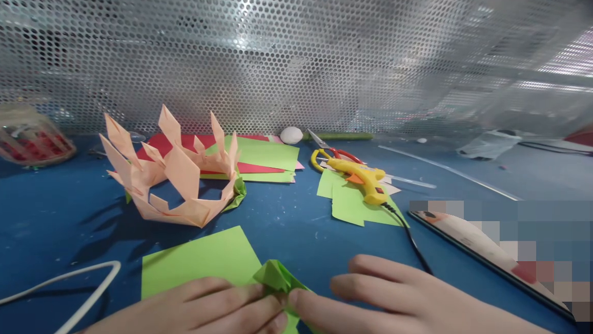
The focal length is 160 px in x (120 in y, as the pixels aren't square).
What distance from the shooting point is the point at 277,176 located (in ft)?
0.989

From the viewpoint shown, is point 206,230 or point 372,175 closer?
point 206,230

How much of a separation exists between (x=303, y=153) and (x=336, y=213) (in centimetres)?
20.9

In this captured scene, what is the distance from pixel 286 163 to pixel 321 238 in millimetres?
191

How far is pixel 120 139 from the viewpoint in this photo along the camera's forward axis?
0.141m

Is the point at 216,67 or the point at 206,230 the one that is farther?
the point at 216,67

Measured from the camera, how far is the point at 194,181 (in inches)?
5.15

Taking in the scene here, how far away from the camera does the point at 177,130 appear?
0.199 meters

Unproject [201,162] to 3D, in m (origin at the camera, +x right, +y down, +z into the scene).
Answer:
(-0.163, -0.011, 0.255)

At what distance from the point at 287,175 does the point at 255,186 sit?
7.0cm

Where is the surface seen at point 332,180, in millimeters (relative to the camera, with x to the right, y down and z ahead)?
(65, 33, 330)

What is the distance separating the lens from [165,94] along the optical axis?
0.311 m

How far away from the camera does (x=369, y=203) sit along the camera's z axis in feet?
0.957

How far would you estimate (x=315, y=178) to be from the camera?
32.7cm

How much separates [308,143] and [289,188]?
0.255 m

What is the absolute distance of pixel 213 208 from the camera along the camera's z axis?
0.173 meters

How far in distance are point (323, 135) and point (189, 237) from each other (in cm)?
45.5

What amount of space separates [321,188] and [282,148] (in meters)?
0.180

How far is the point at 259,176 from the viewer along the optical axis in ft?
0.953

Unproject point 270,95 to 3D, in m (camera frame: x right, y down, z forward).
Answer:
(-0.063, -0.234, 0.400)
